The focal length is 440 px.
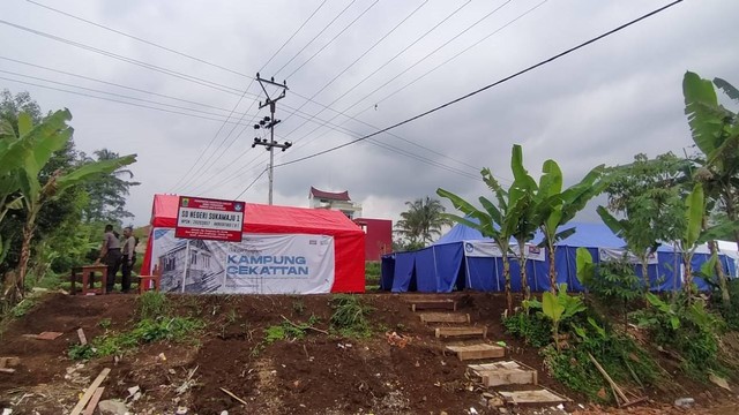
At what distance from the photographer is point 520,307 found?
978 cm

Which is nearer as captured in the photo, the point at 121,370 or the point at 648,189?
the point at 121,370

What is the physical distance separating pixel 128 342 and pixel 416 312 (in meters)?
5.46

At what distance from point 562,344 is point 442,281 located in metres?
6.21

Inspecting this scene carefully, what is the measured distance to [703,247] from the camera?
1948cm

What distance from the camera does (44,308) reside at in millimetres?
7391

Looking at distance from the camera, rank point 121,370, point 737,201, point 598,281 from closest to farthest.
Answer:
1. point 121,370
2. point 598,281
3. point 737,201

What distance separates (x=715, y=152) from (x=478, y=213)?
569 cm

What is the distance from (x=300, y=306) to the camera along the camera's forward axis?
8.43 metres

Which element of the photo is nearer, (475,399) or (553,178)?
(475,399)

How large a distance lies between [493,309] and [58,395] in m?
8.21

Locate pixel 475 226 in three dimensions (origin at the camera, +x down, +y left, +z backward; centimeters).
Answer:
(45, -248, -1038)

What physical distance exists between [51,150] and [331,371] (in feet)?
19.3

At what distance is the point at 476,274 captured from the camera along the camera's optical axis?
46.1 ft

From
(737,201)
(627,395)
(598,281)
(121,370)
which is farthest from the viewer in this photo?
(737,201)

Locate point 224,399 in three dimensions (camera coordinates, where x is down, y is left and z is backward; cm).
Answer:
(253, 191, -582)

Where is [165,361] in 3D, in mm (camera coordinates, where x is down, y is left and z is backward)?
(2230, 2948, -6402)

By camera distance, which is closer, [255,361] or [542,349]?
[255,361]

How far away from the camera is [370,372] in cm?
697

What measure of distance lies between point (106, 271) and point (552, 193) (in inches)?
369

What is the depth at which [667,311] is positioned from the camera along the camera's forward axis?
9555 millimetres

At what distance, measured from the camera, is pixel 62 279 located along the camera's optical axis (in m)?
15.2

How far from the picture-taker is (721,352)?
10352 mm
